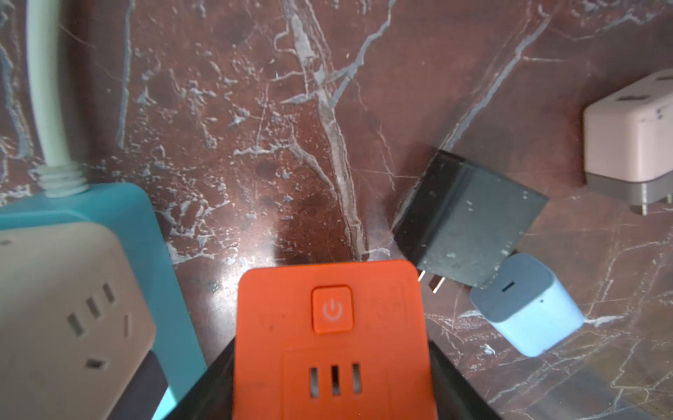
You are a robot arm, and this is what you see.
[request] in gripper-cam coordinates, is the orange cube socket at column 331, row 327 an up move or a down move?
[reply] up
[request] How far off is the orange cube socket at column 331, row 327 from whoever took this picture?
[reply] 7.2 cm
